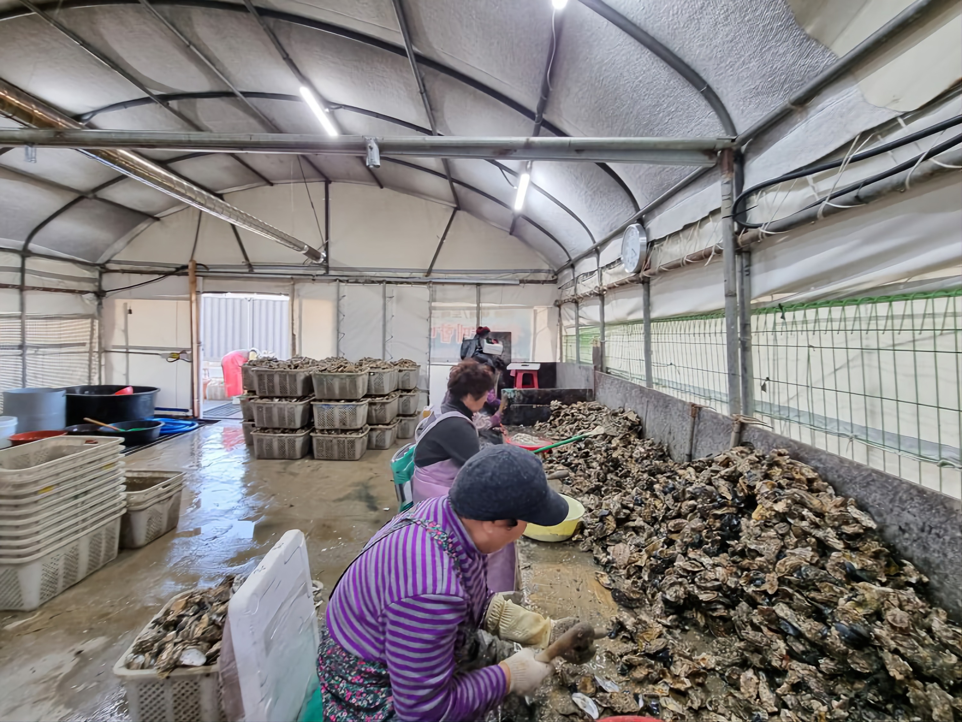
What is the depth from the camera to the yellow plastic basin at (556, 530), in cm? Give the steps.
Opposite edges: (538, 540), (579, 501)
Actual span across the view ≈ 27.0 cm
Span in pixels = √((579 - 538)² + (540 - 501)²) = 57 px
Focal length ≈ 370 px
Depth = focal length × actual span / span in pixels = 370 × 27.0 / 57 = 175.3 cm
